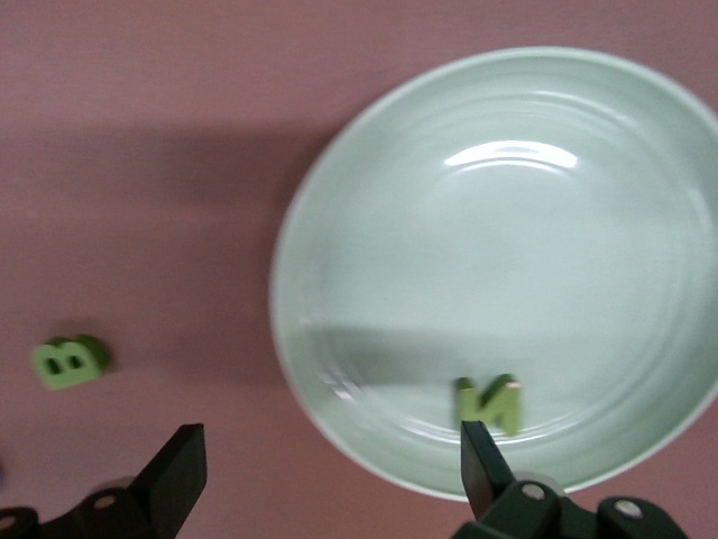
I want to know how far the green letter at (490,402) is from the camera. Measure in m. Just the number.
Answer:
0.21
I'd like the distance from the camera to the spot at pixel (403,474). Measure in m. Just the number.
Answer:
0.21
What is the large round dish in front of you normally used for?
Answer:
Serving or eating food
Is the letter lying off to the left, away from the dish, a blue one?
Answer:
No, it's green
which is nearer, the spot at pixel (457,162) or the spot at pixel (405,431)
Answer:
spot at pixel (457,162)
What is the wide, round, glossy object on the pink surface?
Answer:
A pale green plate
